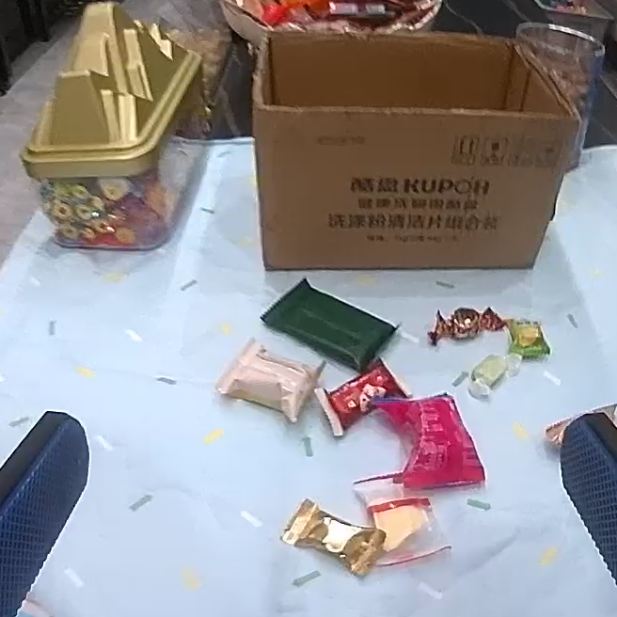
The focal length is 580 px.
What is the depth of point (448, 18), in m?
0.96
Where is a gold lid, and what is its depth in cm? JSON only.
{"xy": [124, 82], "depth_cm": 45.1}
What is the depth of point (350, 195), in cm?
42.3
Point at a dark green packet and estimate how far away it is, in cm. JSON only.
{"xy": [343, 333], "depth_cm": 41.7}
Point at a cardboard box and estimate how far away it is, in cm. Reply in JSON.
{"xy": [402, 150], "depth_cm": 39.7}
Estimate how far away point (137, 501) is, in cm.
32.4
